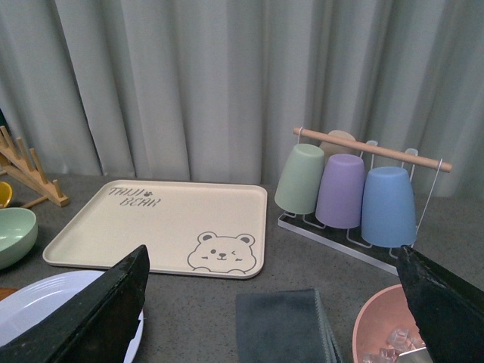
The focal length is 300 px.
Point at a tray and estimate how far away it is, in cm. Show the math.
Pixel: (199, 228)
Opposite edges: (70, 221), (264, 233)
Apparent span = √((264 - 70)² + (233 - 221)²) = 194 px
True span ≈ 38.0 cm
Distance from the camera = focal length × true span / apparent span = 300 × 38.0 / 194 = 58.8 cm
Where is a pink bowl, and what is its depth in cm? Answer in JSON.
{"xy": [373, 336], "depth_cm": 33.7}
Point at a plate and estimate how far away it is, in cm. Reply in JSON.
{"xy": [29, 305], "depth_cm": 40.3}
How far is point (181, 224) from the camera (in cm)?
58.9
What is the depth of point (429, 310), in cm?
8.5
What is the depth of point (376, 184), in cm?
43.2
